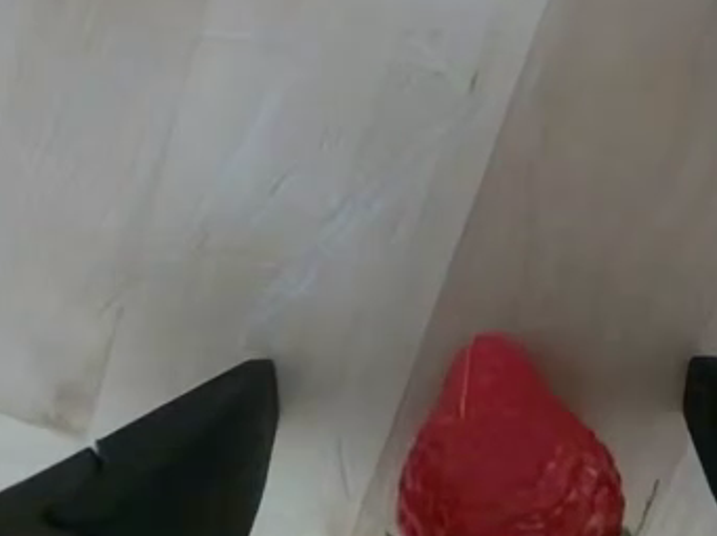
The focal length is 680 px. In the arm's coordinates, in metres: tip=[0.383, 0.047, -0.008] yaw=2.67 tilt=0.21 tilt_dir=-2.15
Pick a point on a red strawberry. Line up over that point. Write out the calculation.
Red strawberry: at (509, 480)
Where the gripper would land: (486, 393)
Error right in the image ~ 0.000 m
Error up in the image ~ -0.004 m
Image right, in the arm's axes = (cos(yaw), sin(yaw)) = (cos(2.67), sin(2.67)) = (-0.891, 0.454)
Image up, in the arm's axes = (-sin(yaw), cos(yaw)) = (-0.454, -0.891)
Move = error right * image right + error up * image up = 0.000 * (-0.891, 0.454) + (-0.004) * (-0.454, -0.891) = (0.002, 0.004) m
Target = tip + move = (0.383, 0.047) + (0.002, 0.004) = (0.385, 0.051) m
Length of the move = sqrt(0.002**2 + 0.004**2) = 0.004 m
Already lined up (within 0.02 m)? 0.004 < 0.02, so yes
